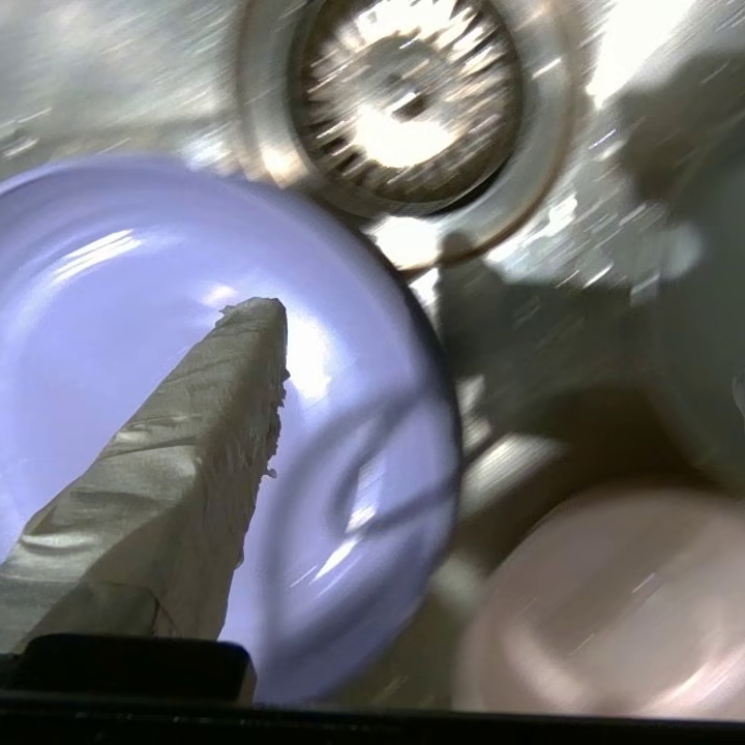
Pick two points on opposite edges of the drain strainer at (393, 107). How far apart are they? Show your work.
True size ≈ 8.2 cm
Opposite edges: (291, 107), (522, 107)
Apparent size = 522 - 291 = 231 px
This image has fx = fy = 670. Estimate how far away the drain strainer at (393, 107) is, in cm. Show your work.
Distance from the camera = focal length · true size / apparent size = 670 · 8.2 / 231 = 23.8 cm
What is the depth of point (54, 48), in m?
0.235
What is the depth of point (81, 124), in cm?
24.2
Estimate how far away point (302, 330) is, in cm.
23.2
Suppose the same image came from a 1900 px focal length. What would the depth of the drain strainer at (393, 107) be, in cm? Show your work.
Distance from the camera = focal length · true size / apparent size = 1900 · 8.2 / 231 = 67.4 cm
